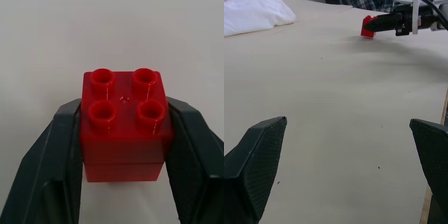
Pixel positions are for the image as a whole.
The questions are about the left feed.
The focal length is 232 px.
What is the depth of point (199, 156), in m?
0.060
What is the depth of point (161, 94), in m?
0.083
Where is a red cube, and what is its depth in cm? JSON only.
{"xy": [126, 124], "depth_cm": 7.5}
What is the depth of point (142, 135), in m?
0.072
